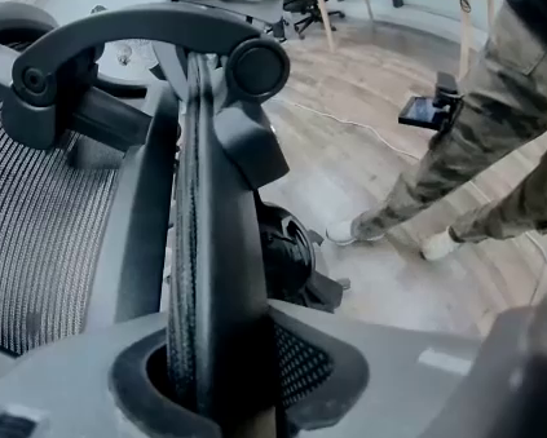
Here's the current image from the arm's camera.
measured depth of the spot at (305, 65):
60.1 inches
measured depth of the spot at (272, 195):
49.1 inches
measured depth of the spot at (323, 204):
42.9 inches
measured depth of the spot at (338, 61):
54.5 inches
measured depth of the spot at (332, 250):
38.8 inches
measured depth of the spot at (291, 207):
45.9 inches
